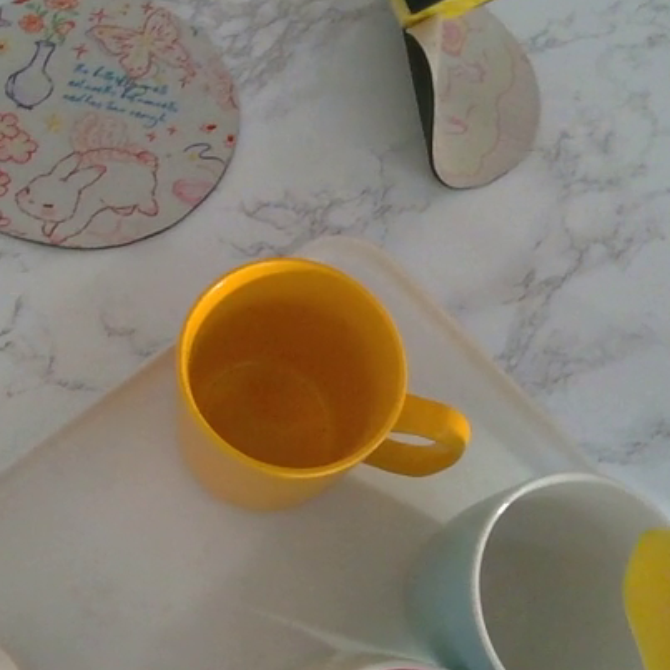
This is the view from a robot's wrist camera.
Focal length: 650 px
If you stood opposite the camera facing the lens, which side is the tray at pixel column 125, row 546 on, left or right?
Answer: right
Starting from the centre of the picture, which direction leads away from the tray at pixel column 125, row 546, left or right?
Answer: right
